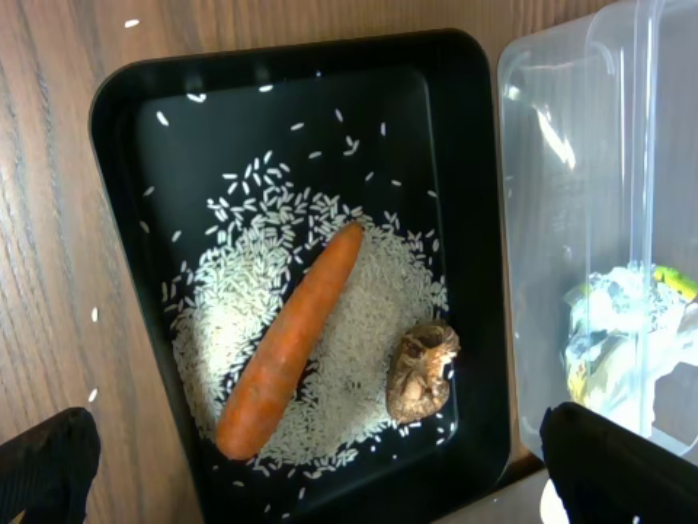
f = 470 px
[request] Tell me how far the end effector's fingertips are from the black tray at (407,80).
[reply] 8.5 in
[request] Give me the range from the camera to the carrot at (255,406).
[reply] 9.1 in
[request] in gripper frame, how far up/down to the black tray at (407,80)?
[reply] up by 1.9 in
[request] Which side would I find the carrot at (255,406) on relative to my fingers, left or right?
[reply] left
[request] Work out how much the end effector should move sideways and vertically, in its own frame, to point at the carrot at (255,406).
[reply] left by 1.3 in; down by 3.6 in
